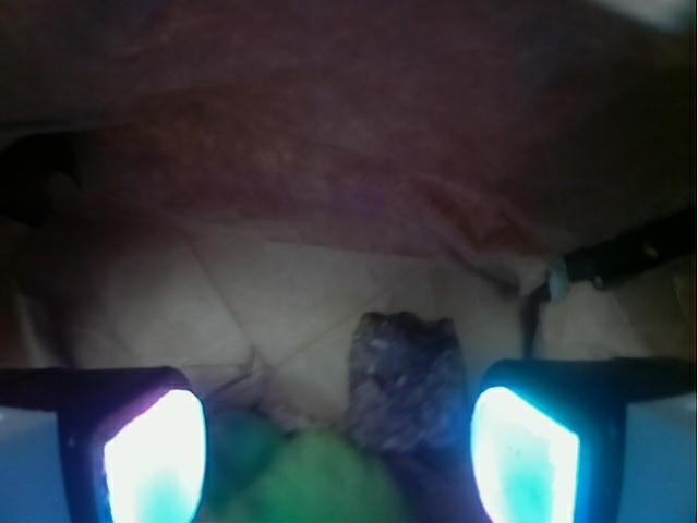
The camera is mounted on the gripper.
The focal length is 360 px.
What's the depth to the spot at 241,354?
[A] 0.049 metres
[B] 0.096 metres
B
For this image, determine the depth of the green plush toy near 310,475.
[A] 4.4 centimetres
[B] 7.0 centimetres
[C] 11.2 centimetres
B
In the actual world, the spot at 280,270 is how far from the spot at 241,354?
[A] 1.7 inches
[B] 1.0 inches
B
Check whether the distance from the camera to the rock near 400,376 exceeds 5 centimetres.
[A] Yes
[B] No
A
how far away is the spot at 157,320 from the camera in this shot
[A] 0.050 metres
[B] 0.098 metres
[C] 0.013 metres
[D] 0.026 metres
B
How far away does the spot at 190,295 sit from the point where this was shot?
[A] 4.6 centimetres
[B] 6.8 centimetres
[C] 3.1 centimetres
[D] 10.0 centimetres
D
